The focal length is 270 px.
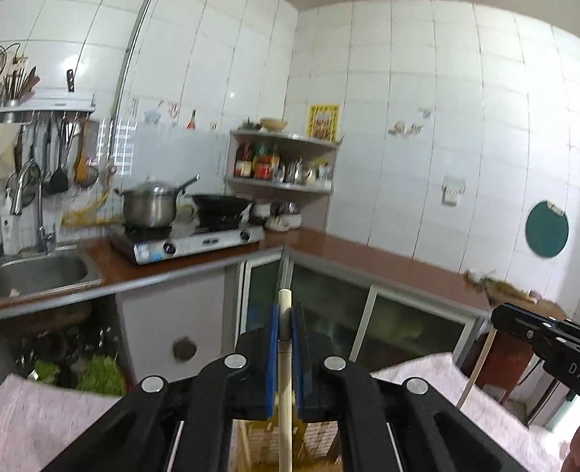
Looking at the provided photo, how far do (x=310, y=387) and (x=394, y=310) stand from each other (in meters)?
1.214

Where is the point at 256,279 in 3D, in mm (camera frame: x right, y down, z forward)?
(-170, 221, 1343)

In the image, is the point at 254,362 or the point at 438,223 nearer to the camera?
the point at 254,362

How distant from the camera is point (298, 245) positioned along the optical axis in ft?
5.006

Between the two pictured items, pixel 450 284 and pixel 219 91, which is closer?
pixel 450 284

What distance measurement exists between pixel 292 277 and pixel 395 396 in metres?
1.422

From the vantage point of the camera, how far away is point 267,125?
5.244 ft

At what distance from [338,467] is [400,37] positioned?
86.40 inches

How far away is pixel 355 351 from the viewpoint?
1250 mm

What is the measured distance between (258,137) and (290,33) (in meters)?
1.128

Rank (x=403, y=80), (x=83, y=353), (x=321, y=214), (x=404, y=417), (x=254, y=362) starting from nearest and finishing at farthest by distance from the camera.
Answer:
(x=404, y=417) → (x=254, y=362) → (x=83, y=353) → (x=403, y=80) → (x=321, y=214)

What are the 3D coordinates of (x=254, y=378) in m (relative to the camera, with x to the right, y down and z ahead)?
(-0.011, 0.045, 0.075)

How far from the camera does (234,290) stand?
1.235m

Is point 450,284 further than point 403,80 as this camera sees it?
No

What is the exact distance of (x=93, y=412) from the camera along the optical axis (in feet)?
0.904

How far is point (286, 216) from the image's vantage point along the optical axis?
189.6cm

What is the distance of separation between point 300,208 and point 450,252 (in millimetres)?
1142

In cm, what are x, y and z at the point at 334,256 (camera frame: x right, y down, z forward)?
(23.2, 10.7, 138.4)

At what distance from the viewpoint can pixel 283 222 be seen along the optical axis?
1862mm

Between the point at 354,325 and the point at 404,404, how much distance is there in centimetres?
131.1

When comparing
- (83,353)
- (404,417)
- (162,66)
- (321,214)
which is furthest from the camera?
(321,214)

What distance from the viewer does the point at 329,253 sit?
1.436 metres

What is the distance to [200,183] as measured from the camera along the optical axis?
1.590 meters
